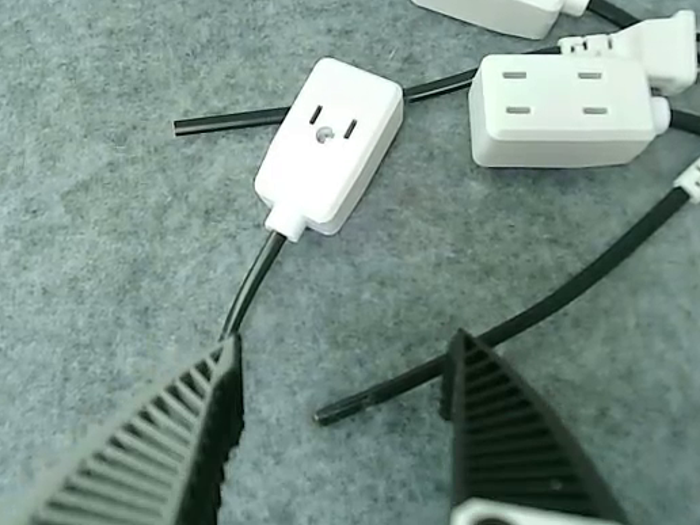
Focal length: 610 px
how big is the small white plug at pixel [543, 110] lengthwise
A) 16.6 cm
B) 9.7 cm
C) 5.7 cm
C)
The small white plug at pixel [543, 110] — how wide is it in reality?
A) 4.8 cm
B) 3.2 cm
C) 7.1 cm
B)
